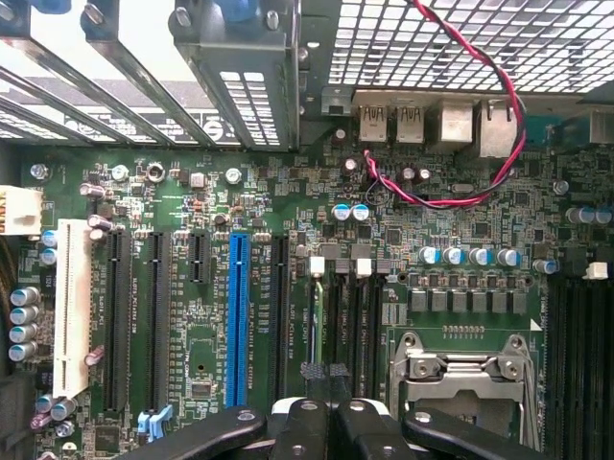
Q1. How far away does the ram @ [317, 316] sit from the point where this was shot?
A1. I'd say 189 millimetres.

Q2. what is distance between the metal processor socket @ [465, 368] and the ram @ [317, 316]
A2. I get 80 millimetres.

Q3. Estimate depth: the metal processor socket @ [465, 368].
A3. It's 189 millimetres away.

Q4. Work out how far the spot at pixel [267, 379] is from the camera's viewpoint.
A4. Somewhere near 194 millimetres.

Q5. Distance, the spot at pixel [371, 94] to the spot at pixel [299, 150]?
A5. Around 49 millimetres.

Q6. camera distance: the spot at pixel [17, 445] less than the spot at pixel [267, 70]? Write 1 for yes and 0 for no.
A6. 0

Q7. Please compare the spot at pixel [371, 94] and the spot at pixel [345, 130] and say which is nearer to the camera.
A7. The spot at pixel [371, 94], by the look of it.

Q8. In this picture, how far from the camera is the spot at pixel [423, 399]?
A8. That's 191 millimetres.

